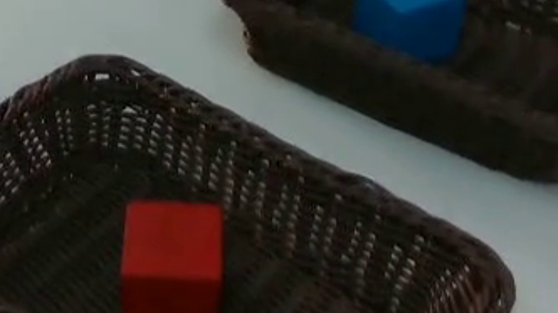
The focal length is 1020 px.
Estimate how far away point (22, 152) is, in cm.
60.0
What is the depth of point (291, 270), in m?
0.566
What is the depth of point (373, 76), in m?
0.640
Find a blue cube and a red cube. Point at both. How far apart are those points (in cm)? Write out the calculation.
Blue cube: at (412, 7), depth ≈ 65.1 cm
Red cube: at (172, 243), depth ≈ 51.3 cm
Offset across the image ≈ 20.7 cm
Depth offset = 65.1 − 51.3 = 13.8 cm
Straight-line distance = √(offset across the image² + depth offset²) = √(20.7² + 13.8²) = 24.9 cm
